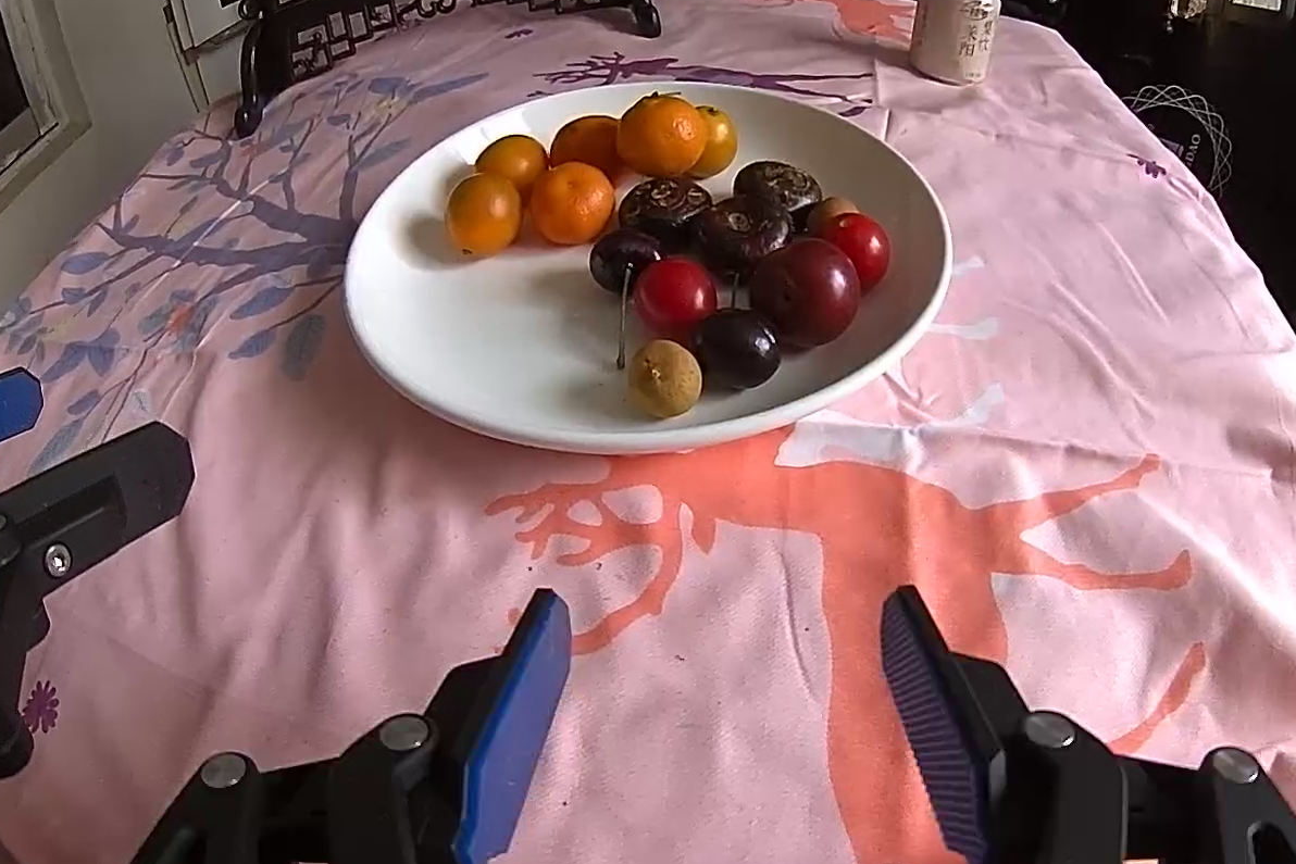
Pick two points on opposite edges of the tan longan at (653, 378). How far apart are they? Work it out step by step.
Physical size ≈ 2.5 cm
Edge pixels: (625, 378), (702, 378)
Size in the image = 702 − 625 = 77 px
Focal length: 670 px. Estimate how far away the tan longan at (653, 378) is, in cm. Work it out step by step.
Distance from the camera = focal length × physical size / size in the image = 670 × 2.5 / 77 = 21.8 cm
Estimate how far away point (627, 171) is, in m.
0.297
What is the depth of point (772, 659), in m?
0.183
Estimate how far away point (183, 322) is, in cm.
26.9
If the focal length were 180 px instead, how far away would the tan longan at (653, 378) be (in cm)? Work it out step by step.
Distance from the camera = focal length × physical size / size in the image = 180 × 2.5 / 77 = 5.8 cm
